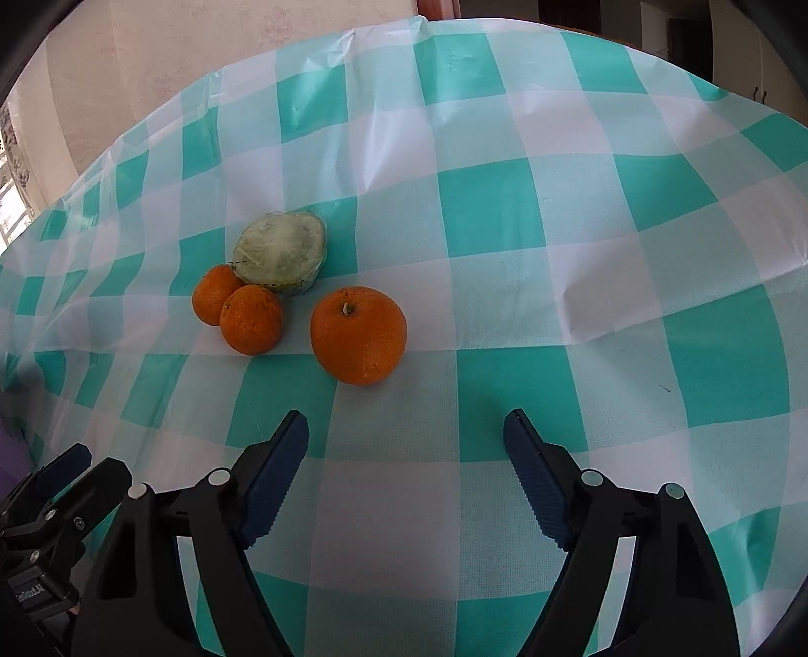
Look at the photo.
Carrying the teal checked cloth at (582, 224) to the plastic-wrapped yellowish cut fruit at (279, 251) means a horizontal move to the left in the frame.
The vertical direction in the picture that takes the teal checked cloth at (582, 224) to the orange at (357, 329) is down.
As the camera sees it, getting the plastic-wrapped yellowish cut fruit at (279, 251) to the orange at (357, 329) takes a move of 6 centimeters to the right, 5 centimeters down and 4 centimeters back.
